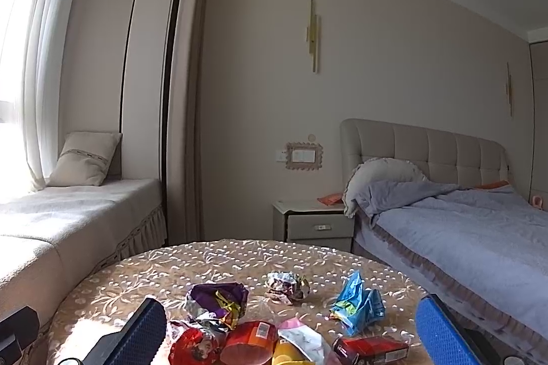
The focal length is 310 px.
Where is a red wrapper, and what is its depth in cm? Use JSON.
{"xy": [192, 349], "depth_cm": 35.0}
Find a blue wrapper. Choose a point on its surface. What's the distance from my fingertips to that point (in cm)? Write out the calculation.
Where the fingertips would meet: at (292, 302), depth ≈ 12.9 cm
Blue wrapper: at (356, 304), depth ≈ 46.4 cm
Ahead = object depth - fingertip depth = 46.4 - 12.9 = 33.5 cm
Right of the fingertips ≈ 10.3 cm
Down from the fingertips ≈ 10.0 cm
Straight-line distance = sqrt(ahead^2 + right^2 + down^2) = sqrt(33.5^2 + 10.3^2 + 10.0^2) = 36.4 cm
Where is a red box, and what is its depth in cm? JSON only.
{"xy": [368, 351], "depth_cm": 35.5}
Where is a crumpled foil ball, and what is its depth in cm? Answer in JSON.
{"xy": [286, 285], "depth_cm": 53.8}
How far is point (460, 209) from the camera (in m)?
1.70
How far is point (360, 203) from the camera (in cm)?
184.9
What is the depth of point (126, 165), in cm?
155.0
